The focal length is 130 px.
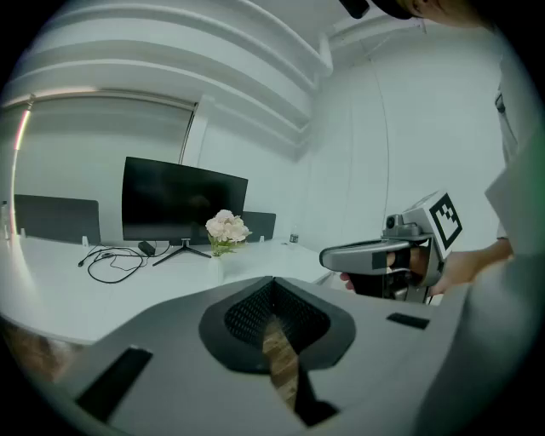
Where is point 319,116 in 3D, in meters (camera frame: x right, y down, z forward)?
(0.494, -1.069, 1.114)

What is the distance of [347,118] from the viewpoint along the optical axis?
3.042ft

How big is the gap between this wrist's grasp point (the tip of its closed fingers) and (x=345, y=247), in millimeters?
86

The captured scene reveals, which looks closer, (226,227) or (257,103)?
(226,227)

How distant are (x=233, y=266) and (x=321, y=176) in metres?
1.043

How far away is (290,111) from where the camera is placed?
41.55 inches

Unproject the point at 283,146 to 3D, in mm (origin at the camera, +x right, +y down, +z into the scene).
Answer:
(96, -669, 1137)

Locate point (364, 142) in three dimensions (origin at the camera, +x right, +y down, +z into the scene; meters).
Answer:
(0.758, -0.620, 0.852)

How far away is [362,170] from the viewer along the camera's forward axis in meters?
0.876

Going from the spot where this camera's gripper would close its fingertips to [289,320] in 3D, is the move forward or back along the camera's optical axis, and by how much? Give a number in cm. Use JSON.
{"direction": "back", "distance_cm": 2.5}

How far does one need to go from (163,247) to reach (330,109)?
6.010 feet

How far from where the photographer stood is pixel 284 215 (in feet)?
4.233

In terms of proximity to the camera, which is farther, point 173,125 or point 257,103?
point 257,103

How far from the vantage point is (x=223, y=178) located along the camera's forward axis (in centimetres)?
63.0

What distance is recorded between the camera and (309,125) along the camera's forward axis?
1.197 meters

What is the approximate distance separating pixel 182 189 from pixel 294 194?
103.1 cm

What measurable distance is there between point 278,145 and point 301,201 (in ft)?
1.930

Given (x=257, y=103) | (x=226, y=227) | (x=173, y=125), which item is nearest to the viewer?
(x=226, y=227)

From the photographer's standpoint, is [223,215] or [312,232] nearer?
[223,215]

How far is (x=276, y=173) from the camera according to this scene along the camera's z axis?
1.138 m

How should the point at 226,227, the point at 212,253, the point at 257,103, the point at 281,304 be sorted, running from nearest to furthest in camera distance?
the point at 281,304 → the point at 226,227 → the point at 212,253 → the point at 257,103

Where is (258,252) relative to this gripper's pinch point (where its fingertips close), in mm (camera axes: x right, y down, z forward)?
(-107, 188, 735)

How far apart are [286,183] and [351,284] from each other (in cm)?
116.3

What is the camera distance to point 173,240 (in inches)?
20.73

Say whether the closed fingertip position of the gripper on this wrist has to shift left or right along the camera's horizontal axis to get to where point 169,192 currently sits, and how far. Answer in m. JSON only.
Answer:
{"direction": "left", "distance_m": 0.468}

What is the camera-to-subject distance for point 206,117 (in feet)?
2.147

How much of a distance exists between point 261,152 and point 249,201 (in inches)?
16.88
